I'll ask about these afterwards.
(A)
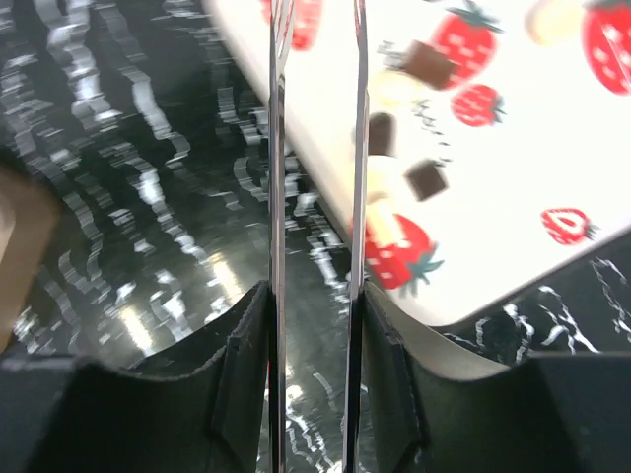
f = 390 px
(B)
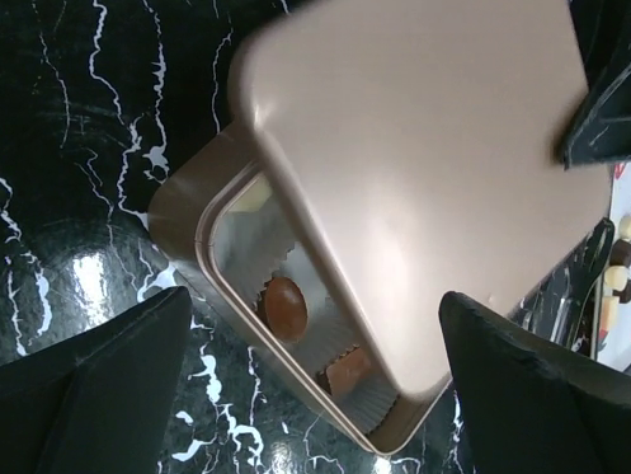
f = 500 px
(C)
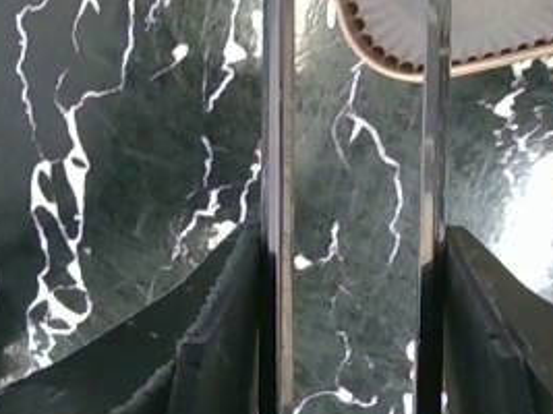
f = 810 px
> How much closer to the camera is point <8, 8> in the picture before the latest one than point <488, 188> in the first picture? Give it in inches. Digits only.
5.2
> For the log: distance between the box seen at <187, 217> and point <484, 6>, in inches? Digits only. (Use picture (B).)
6.1
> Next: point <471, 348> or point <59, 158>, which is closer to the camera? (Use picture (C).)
point <471, 348>
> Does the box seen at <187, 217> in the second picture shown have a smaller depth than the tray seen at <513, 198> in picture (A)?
Yep
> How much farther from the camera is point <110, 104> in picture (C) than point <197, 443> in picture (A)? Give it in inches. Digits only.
9.9
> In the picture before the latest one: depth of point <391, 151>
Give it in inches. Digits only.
7.8
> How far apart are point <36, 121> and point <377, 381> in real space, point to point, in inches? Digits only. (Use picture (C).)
6.6
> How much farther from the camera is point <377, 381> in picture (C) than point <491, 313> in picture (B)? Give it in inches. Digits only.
7.7
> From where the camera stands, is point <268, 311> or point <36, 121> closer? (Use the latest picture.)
point <268, 311>
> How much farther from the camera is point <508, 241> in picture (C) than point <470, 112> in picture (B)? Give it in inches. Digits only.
2.4
